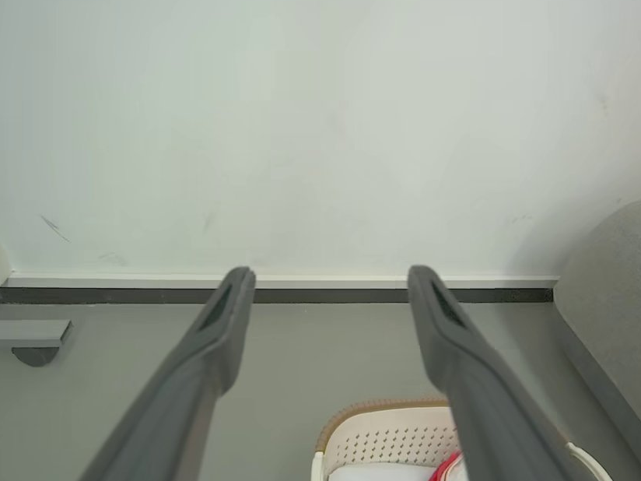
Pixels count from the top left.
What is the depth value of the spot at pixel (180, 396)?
That's 0.067 metres.
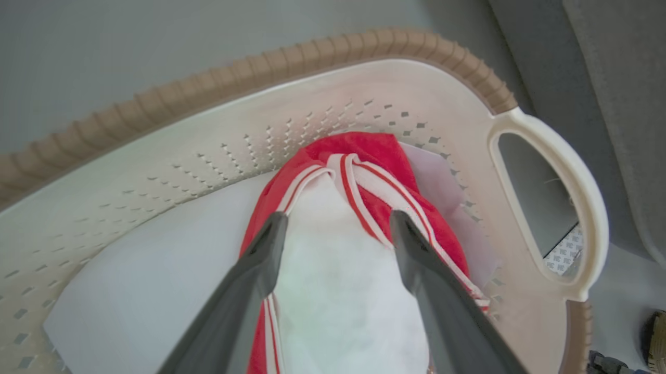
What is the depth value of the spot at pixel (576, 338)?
That's 0.127 metres.
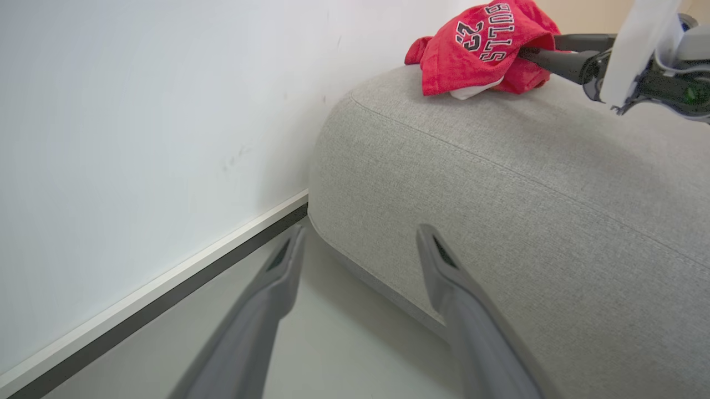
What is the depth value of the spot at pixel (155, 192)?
That's 0.330 metres.
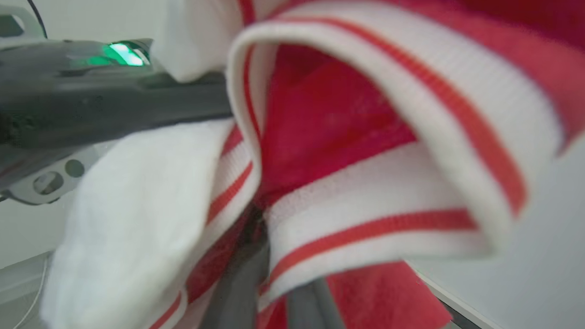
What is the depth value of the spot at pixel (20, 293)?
That's 0.515 metres.
